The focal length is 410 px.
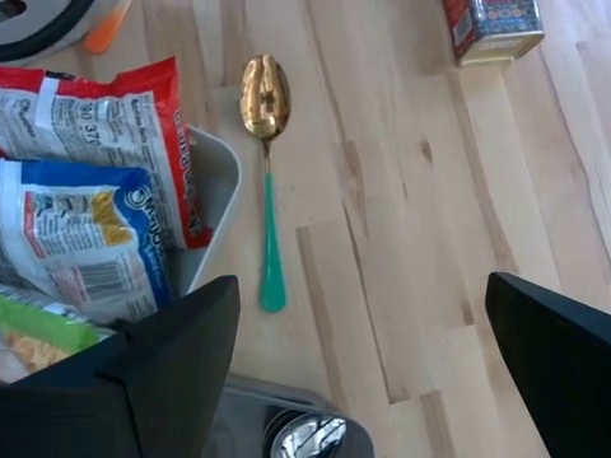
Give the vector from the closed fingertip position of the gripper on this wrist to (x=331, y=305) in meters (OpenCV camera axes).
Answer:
(0.003, 0.044, 0.227)

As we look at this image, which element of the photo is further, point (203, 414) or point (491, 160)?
point (491, 160)

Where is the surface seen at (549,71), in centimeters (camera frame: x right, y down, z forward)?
(23.3, -15.0, 37.8)

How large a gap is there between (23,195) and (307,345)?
212 mm

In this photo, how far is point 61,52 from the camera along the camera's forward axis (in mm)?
343

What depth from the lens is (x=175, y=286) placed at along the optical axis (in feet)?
1.042

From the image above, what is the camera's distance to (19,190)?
0.744ft

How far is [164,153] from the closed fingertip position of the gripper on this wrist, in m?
0.184

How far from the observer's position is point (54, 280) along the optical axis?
0.248m

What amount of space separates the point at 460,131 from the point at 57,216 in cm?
31.2

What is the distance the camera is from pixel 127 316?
0.288m

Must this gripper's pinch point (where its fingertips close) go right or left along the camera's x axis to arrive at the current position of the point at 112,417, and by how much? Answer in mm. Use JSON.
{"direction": "left", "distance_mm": 44}

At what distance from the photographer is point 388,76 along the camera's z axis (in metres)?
0.364

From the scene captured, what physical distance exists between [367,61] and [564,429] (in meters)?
0.340

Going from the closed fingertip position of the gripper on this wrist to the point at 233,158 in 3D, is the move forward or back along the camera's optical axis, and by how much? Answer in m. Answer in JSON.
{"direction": "forward", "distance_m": 0.153}

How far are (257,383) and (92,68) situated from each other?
283mm

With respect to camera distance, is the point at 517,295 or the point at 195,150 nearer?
the point at 517,295

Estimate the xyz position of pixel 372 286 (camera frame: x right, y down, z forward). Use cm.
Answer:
(5.5, 4.8, 34.0)

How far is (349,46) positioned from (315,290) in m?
0.216

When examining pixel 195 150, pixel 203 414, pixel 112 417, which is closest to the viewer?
pixel 112 417

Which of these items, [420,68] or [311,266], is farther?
[420,68]

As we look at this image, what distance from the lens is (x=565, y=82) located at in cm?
37.8

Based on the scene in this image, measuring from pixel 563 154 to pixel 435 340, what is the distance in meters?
0.210

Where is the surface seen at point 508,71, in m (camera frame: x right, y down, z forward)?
(0.191, -0.147, 0.375)

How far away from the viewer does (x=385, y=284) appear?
0.341 metres

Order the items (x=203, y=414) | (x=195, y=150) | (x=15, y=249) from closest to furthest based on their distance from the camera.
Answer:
(x=203, y=414) < (x=15, y=249) < (x=195, y=150)

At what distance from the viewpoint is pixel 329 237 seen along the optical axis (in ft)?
1.123
